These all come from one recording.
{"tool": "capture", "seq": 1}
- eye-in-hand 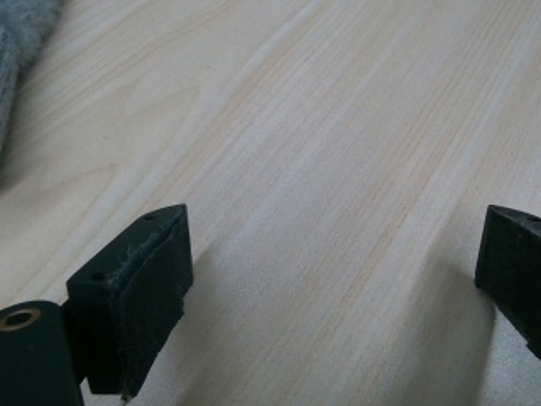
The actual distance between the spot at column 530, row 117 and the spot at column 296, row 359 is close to 117 mm.
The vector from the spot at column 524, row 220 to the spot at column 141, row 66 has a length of 141 mm.
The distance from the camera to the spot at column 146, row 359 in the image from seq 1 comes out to 68 mm.
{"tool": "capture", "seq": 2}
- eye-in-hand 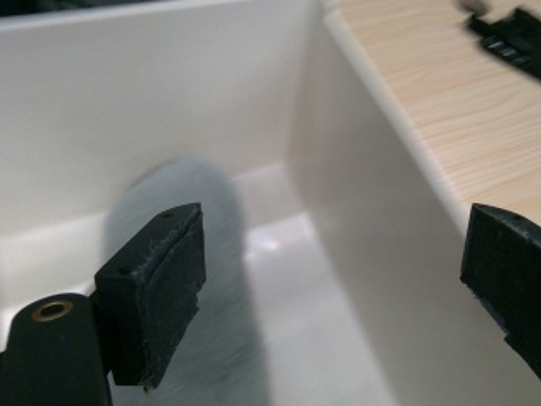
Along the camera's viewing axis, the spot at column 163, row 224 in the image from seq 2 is 88 mm out.
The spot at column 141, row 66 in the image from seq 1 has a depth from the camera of 148 mm.
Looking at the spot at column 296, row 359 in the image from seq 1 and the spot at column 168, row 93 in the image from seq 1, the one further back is the spot at column 168, row 93 in the image from seq 1.
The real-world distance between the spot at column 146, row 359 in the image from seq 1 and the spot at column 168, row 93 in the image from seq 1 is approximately 101 mm.
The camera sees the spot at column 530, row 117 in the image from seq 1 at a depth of 125 mm.
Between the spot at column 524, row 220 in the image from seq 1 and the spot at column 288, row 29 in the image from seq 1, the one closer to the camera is the spot at column 524, row 220 in the image from seq 1.
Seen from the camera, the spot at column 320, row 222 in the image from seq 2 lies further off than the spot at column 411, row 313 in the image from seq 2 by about 70 mm.
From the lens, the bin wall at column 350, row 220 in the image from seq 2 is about 233 mm away.
